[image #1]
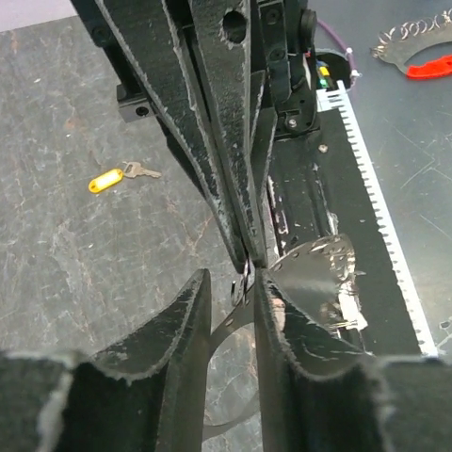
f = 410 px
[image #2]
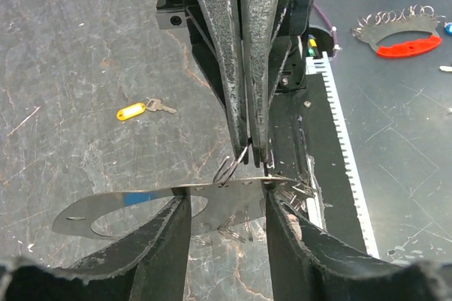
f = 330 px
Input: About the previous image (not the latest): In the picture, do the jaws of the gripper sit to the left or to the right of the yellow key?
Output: right
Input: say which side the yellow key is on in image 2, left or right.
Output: left
